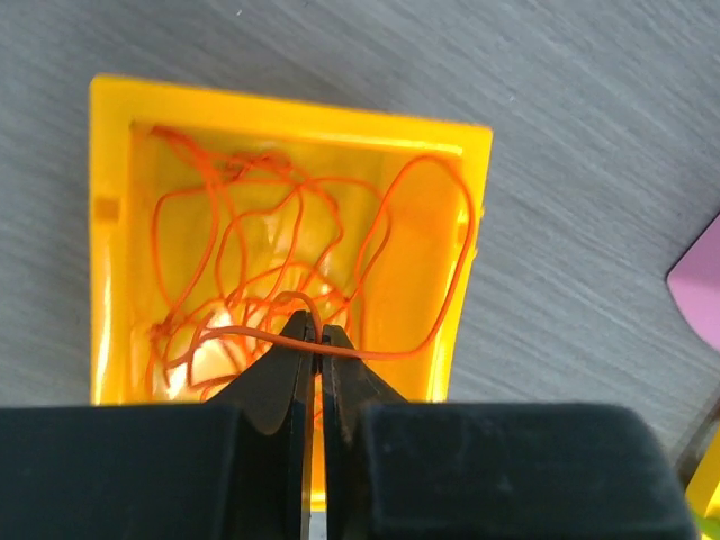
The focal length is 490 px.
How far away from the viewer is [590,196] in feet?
0.89

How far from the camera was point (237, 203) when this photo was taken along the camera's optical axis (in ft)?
0.69

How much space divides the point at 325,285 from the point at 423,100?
9.8 cm

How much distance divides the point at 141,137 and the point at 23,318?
116mm

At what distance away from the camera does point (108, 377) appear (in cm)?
14.2

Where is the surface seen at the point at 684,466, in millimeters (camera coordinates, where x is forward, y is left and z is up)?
(351, -225, -137)

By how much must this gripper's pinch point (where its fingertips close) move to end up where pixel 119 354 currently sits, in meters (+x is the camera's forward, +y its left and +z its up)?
(-0.007, 0.059, -0.007)

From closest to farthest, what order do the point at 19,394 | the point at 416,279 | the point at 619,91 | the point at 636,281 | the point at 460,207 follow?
the point at 460,207
the point at 416,279
the point at 19,394
the point at 619,91
the point at 636,281

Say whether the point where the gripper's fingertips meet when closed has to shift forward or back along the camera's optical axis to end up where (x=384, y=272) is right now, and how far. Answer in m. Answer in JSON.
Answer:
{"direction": "forward", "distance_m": 0.065}

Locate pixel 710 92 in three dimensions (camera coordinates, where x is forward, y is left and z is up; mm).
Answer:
(279, -192, 98)

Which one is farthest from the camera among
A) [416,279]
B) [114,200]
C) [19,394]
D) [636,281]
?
[636,281]

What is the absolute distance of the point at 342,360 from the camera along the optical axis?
0.349 feet

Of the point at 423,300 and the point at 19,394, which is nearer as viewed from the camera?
the point at 423,300

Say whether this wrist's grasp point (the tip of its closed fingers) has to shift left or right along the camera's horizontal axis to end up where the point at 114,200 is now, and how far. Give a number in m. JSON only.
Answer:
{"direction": "left", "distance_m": 0.055}

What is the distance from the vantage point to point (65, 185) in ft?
0.63

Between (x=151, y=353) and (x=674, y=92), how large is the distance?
300mm

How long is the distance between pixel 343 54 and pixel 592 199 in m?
0.16

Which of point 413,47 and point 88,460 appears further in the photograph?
point 413,47

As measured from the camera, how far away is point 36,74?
7.04 inches

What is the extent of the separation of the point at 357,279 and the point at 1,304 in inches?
6.09

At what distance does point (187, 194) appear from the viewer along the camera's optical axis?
0.667ft

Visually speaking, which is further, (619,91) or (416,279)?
(619,91)

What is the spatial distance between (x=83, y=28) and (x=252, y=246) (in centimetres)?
10.8

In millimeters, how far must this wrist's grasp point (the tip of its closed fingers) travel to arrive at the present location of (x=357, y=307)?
86

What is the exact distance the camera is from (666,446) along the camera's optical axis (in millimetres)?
340

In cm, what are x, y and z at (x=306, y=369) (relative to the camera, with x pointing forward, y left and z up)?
(9.9, 1.1, -2.0)

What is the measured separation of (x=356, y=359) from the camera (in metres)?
0.11
